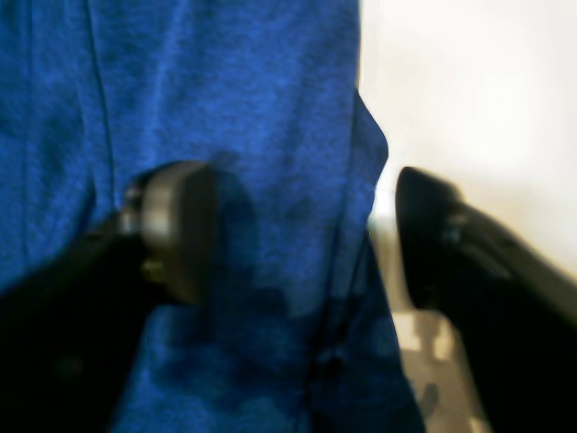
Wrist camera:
What's the range from the camera to the t-shirt at (186, 89)?
11.0 cm
Along the viewing direction, how far away is pixel (307, 343)?
10.9 cm
Range to pixel (175, 399)?
11.7 cm
